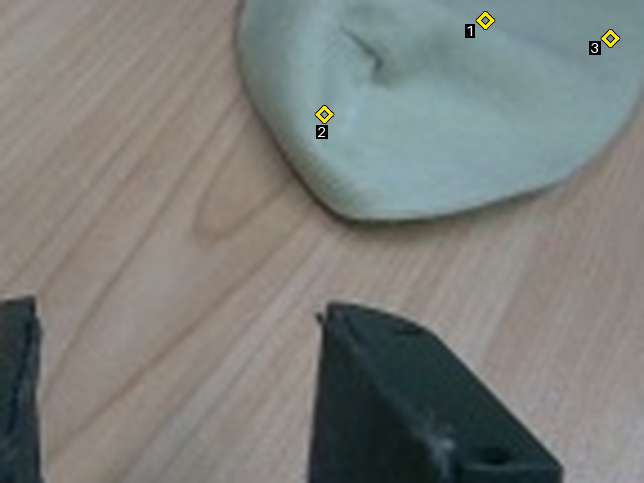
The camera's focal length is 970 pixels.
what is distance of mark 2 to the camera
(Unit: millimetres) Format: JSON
{"value_mm": 173}
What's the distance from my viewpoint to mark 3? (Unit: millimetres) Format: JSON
{"value_mm": 225}
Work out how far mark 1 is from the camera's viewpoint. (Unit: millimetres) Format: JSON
{"value_mm": 207}
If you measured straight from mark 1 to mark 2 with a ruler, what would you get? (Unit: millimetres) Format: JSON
{"value_mm": 50}
